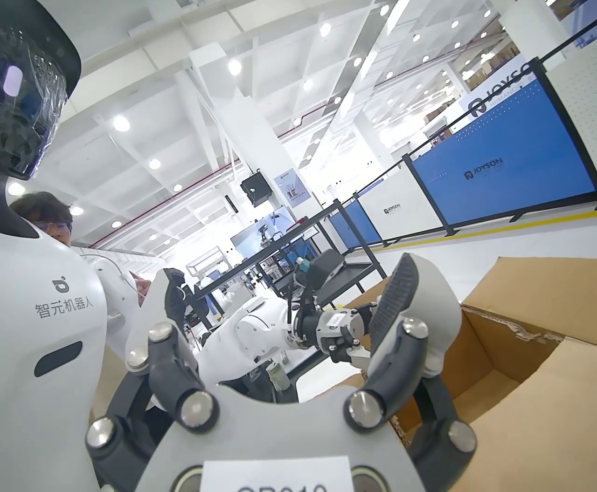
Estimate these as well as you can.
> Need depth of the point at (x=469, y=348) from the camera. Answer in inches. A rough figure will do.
16 in
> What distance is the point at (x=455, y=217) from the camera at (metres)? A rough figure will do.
2.66 m
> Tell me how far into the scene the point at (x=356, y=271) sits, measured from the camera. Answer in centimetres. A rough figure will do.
109 cm
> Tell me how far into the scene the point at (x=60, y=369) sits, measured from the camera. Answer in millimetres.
250 mm
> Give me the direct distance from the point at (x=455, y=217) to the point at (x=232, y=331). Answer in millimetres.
3148 mm
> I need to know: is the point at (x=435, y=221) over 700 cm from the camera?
no
